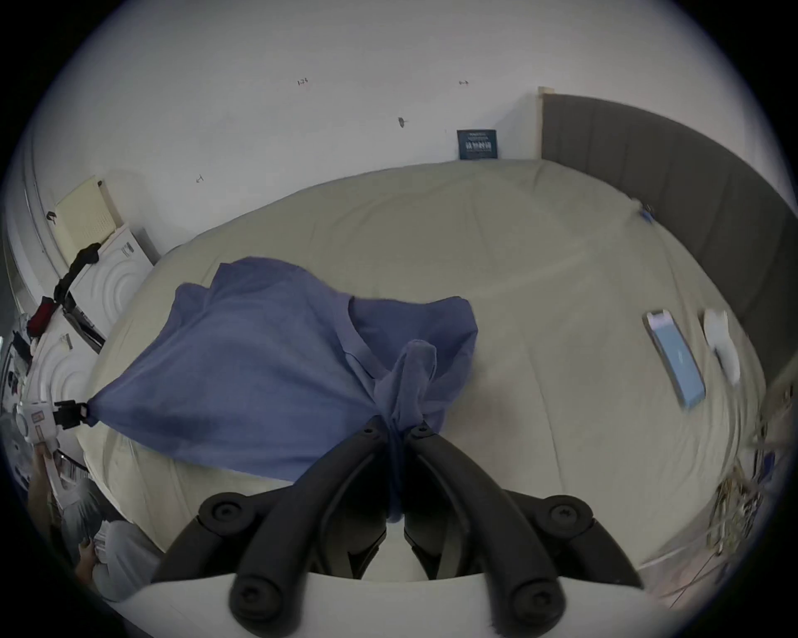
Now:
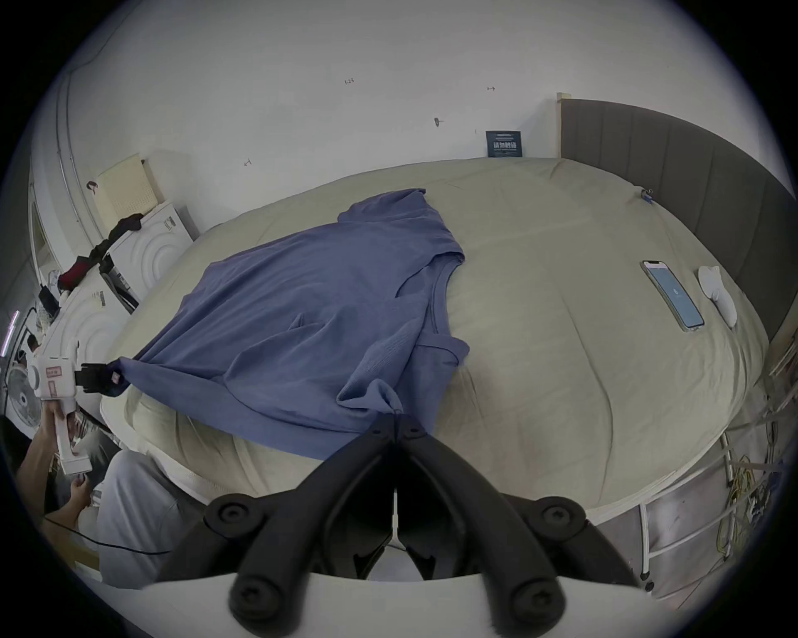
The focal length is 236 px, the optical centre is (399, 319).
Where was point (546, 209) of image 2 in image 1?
[532, 239]
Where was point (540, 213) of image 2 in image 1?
[525, 246]
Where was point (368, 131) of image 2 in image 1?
[326, 136]
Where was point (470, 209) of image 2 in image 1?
[439, 244]
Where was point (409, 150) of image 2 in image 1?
[372, 155]
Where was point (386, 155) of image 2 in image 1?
[347, 163]
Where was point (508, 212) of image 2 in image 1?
[486, 246]
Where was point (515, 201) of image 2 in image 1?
[495, 227]
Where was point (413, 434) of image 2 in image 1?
on the gripper
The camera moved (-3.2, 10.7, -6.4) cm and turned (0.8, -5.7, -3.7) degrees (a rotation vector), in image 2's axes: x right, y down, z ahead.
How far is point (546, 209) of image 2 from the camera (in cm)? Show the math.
Match in image 1: (532, 239)
Lens distortion: too large to triangulate
Depth by eye ≈ 38.1 cm
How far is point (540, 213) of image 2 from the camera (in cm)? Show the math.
Match in image 1: (525, 246)
Lens distortion: too large to triangulate
Depth by eye ≈ 37.5 cm
